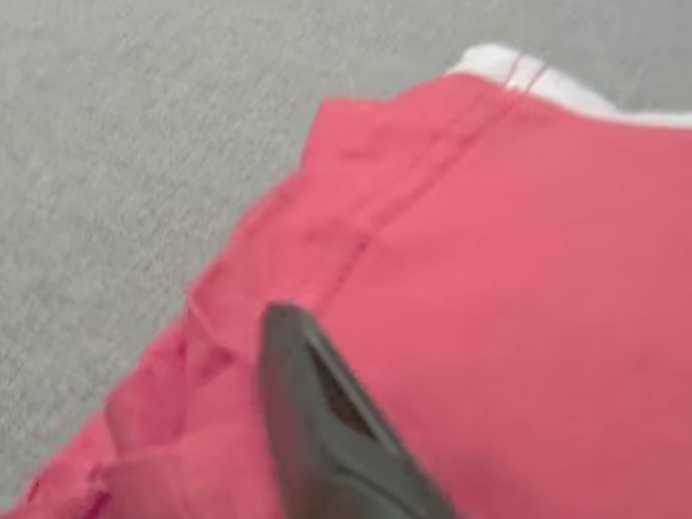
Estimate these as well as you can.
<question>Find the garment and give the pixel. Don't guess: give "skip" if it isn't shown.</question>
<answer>x=686, y=350</answer>
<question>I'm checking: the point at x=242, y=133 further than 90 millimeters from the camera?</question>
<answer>yep</answer>
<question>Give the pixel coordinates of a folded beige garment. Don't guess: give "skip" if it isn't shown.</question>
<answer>skip</answer>
